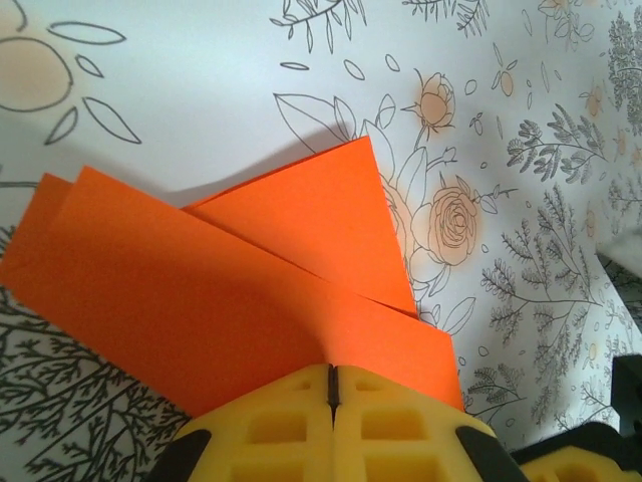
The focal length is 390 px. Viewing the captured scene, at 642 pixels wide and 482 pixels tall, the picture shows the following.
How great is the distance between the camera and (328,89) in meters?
0.097

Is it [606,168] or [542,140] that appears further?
[606,168]

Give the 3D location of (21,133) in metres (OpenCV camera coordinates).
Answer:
(-0.048, -0.017, 0.061)

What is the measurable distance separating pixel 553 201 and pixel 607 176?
0.072m

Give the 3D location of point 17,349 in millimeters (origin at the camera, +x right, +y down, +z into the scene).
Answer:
(-48, 17, 60)

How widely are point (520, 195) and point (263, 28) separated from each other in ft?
0.392

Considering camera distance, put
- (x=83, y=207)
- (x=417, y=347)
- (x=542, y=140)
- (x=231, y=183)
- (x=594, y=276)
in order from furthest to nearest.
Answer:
(x=594, y=276) → (x=542, y=140) → (x=417, y=347) → (x=231, y=183) → (x=83, y=207)

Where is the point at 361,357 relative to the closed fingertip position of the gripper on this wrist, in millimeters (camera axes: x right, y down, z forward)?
(7, -6, 0)

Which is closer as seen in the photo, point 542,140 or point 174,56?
point 174,56

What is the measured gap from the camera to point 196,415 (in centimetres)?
7.3

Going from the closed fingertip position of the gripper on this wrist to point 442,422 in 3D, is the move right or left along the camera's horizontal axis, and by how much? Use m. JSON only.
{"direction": "right", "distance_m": 0.018}

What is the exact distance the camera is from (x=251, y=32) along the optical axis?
3.33 inches

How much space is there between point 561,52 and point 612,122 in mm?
71

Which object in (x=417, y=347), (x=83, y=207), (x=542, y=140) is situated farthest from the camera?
(x=542, y=140)

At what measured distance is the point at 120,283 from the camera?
0.207ft

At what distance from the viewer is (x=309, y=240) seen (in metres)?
0.088

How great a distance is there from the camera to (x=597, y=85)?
0.207m

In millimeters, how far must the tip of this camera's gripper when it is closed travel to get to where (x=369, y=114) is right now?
71

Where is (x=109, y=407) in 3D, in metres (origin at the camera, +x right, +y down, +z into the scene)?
(-0.038, 0.029, 0.068)

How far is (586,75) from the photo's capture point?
7.82 inches

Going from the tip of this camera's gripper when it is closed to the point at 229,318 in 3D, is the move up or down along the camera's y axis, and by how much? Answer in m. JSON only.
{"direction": "up", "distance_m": 0.020}

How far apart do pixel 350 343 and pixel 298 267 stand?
0.078ft

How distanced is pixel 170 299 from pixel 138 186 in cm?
2.2

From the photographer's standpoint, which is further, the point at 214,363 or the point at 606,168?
the point at 606,168

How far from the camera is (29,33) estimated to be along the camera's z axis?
6.1 centimetres

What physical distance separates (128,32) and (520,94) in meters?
0.145

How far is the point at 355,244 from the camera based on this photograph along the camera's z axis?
0.311 feet
